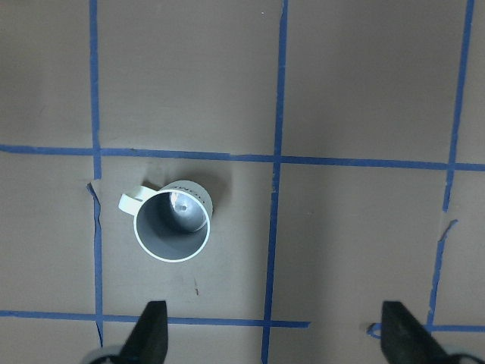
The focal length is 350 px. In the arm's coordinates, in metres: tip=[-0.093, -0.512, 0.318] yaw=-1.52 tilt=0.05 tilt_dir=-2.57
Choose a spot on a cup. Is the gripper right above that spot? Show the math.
Cup: pixel (172, 215)
Spot straight below the gripper: (248, 190)
Gap right in the image ≈ -0.105 m
Gap up in the image ≈ -0.034 m
Image right, in the arm's axes = (cos(yaw), sin(yaw)) = (cos(-1.52), sin(-1.52)) = (0.051, -0.999)
Image up, in the arm's axes = (-sin(yaw), cos(yaw)) = (0.999, 0.051)
Move = gap right × image right + gap up × image up = -0.105 × (0.051, -0.999) + (-0.034) × (0.999, 0.051) = (-0.039, 0.103) m
New position = tip + move = (-0.093, -0.512) + (-0.039, 0.103) = (-0.132, -0.409) m
Distance to move = √((-0.039)² + 0.103²) = 0.110 m
Lined up (within 0.02 m)? 0.110 ≥ 0.02, so no
